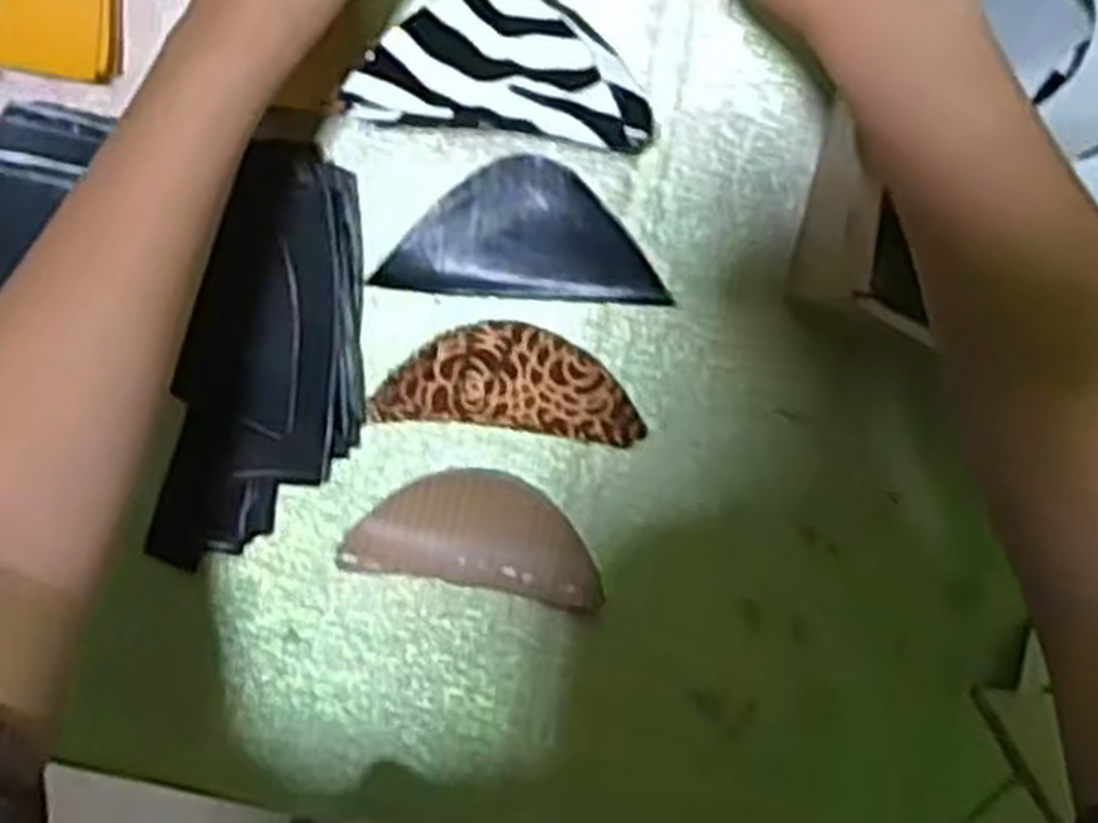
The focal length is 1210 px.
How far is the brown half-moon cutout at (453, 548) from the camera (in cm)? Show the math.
Opposite edges: (341, 541), (602, 593)
True span: about 12.1 cm
Apparent span = sqrt((602 - 341)^2 + (593 - 541)^2) = 266 px
Distance = focal length * true span / apparent span = 1210 * 12.1 / 266 = 55.0 cm
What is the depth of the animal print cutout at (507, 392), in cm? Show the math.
Opposite edges: (369, 397), (647, 428)
True span: about 12.5 cm
Apparent span = sqrt((647 - 369)^2 + (428 - 397)^2) = 280 px
Distance = focal length * true span / apparent span = 1210 * 12.5 / 280 = 54.0 cm
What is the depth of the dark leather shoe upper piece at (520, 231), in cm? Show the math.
Opposite edges: (370, 279), (671, 296)
True span: about 13.6 cm
Apparent span = sqrt((671 - 370)^2 + (296 - 279)^2) = 301 px
Distance = focal length * true span / apparent span = 1210 * 13.6 / 301 = 54.7 cm
